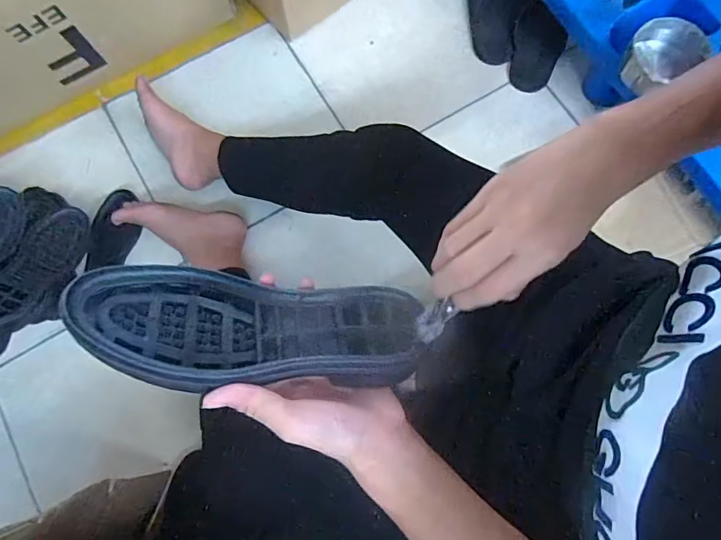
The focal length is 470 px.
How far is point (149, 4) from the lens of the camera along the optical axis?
0.85m

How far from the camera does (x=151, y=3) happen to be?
0.85 m

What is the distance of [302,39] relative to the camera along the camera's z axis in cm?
99.4

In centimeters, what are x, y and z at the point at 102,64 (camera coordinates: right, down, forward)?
(-50.7, -40.4, 91.5)

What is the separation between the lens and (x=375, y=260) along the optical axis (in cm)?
87.1

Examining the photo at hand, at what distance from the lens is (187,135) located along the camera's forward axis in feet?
2.88

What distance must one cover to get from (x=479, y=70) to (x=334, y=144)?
43.5 centimetres

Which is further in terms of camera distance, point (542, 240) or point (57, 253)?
point (57, 253)

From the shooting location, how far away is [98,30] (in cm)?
83.0

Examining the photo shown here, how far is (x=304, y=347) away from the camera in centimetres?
33.5

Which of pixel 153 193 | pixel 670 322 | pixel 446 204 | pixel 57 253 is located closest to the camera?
pixel 670 322

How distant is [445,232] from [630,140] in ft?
0.45

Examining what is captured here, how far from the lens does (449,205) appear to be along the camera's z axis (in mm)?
639

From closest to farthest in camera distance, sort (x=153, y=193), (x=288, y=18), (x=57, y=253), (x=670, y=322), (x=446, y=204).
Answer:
1. (x=670, y=322)
2. (x=446, y=204)
3. (x=57, y=253)
4. (x=153, y=193)
5. (x=288, y=18)

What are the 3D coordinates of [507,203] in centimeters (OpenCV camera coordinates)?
(9.3, -4.2, 29.4)

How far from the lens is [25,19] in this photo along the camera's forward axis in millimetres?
733

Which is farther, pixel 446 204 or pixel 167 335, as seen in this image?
pixel 446 204

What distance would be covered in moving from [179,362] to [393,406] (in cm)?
15.3

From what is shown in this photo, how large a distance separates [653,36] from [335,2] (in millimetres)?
646

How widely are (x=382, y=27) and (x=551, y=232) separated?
0.88 metres

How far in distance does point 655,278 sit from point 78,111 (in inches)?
43.61

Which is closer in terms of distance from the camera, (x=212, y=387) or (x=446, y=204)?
(x=212, y=387)

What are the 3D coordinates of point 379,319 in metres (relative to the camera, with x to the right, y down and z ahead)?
(0.014, 0.038, 0.357)
